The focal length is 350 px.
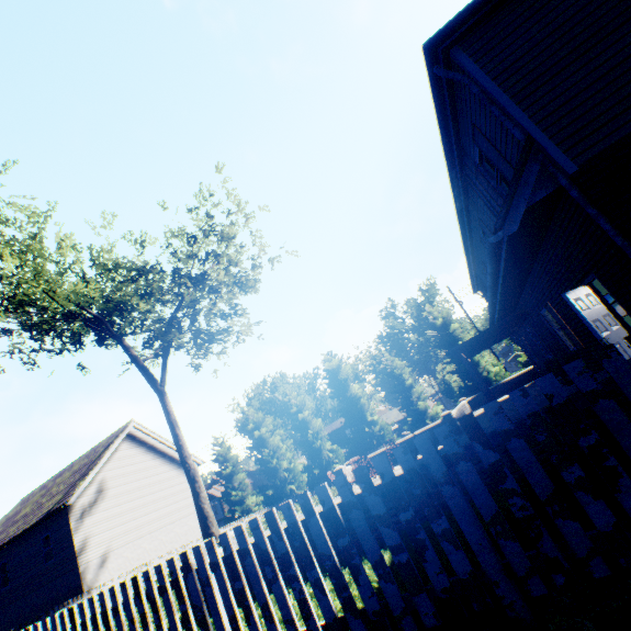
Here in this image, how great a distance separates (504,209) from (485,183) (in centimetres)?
404

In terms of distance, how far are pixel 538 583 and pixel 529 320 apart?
14813 millimetres

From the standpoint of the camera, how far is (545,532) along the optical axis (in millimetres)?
2374

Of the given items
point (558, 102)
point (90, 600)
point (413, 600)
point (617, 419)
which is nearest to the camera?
point (617, 419)

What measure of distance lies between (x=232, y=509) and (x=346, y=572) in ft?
127

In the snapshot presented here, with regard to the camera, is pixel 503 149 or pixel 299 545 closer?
pixel 299 545

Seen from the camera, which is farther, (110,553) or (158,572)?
(110,553)

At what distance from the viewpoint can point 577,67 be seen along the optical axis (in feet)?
18.3

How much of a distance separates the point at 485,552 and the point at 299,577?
1624 millimetres

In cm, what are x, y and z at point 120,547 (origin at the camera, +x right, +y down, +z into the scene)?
(-1190, 1413, 2098)

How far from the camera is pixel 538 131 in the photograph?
567cm

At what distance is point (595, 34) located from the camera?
5.54 m

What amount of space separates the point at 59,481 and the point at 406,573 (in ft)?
105

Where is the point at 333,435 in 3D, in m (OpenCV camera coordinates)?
(3.17, 21.61, 62.61)

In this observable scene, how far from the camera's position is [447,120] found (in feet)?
26.6

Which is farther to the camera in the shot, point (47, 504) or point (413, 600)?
point (47, 504)

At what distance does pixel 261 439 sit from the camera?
36776 millimetres

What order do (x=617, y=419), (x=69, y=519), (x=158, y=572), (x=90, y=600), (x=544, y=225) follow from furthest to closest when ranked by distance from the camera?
1. (x=69, y=519)
2. (x=544, y=225)
3. (x=90, y=600)
4. (x=158, y=572)
5. (x=617, y=419)

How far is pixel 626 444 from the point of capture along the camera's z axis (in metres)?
2.27

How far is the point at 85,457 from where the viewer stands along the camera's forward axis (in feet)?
87.3

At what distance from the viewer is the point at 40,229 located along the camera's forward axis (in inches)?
666

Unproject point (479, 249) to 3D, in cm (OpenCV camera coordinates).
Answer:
(718, -287, 1549)

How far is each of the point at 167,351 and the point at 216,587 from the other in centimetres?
1767
